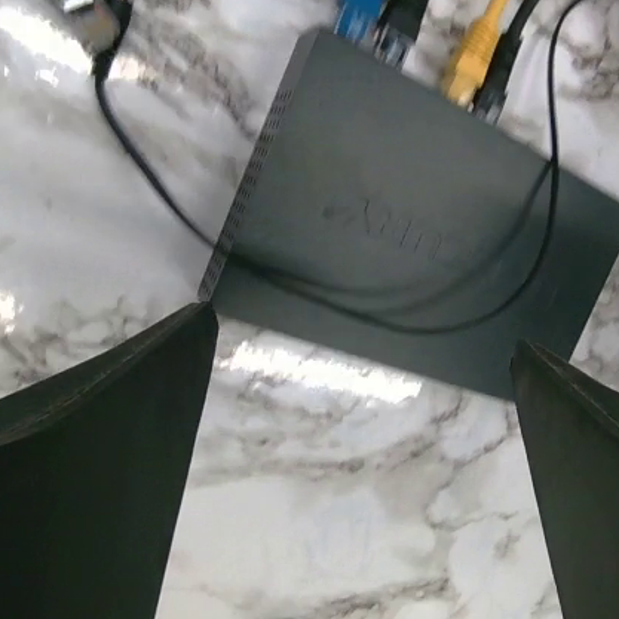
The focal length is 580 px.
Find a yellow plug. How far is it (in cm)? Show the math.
Position in the image: (465, 73)
Opposite edges: (452, 100), (491, 21)
Size in pixels = √((491 − 452)² + (100 − 21)²) = 88 px
Physical size ≈ 3.2 cm
Distance = focal length × physical size / size in pixels = 580 × 3.2 / 88 = 21.1 cm
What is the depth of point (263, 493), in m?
0.243
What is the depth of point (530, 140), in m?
0.251
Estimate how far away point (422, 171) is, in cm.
20.7
